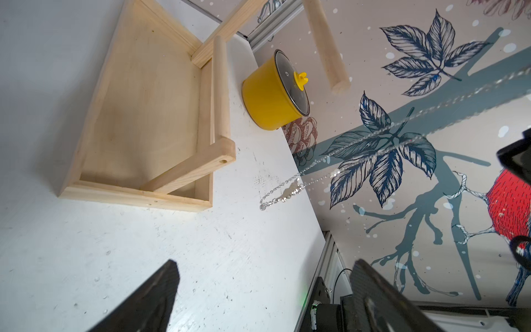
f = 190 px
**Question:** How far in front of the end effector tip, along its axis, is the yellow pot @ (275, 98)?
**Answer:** 39.4 centimeters

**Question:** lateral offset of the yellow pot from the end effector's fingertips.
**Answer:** Right by 2.7 centimeters

